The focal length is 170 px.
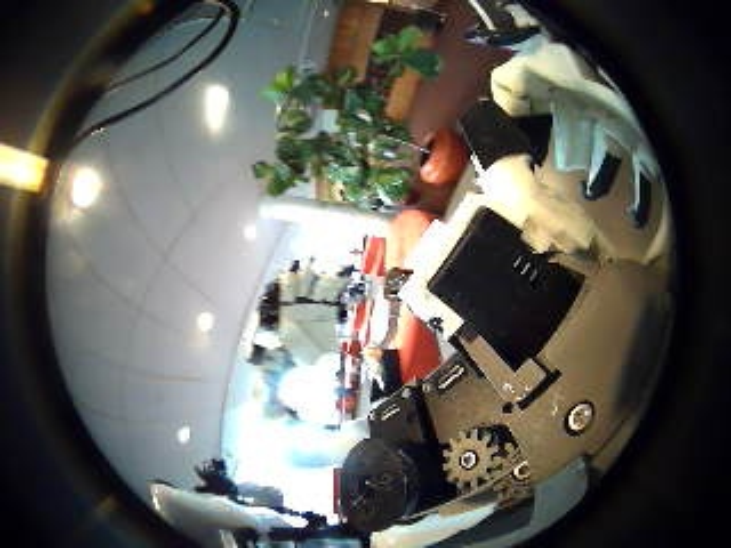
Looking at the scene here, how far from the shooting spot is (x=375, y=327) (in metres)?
2.537

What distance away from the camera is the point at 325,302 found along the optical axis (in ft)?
0.936

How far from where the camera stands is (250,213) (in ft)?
8.624

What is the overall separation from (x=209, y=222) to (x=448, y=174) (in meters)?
2.932

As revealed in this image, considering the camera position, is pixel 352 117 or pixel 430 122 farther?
pixel 430 122

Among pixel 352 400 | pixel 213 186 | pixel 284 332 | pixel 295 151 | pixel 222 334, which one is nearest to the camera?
pixel 284 332

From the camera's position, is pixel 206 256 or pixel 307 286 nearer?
pixel 307 286

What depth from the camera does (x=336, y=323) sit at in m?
0.286

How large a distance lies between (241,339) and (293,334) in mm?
3380

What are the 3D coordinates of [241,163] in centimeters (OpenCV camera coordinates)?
(-188.4, -169.3, 209.4)

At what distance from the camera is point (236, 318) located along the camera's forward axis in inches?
99.14

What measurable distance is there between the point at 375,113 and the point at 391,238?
1.812 meters

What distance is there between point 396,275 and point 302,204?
9.824 feet

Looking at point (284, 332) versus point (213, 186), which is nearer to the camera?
point (284, 332)

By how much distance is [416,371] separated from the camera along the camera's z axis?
1.069 metres

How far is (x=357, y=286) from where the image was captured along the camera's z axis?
493.6 cm

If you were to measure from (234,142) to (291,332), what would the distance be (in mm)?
3071

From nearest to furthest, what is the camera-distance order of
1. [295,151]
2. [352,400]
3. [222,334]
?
[295,151] < [222,334] < [352,400]

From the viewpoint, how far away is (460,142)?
1.290 meters

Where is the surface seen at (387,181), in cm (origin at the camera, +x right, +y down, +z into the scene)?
(16.1, -52.5, 94.7)

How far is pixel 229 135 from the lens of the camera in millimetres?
1656

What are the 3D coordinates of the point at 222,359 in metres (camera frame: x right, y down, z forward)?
(-2.221, 1.452, 2.103)

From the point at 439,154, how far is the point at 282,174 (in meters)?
1.492
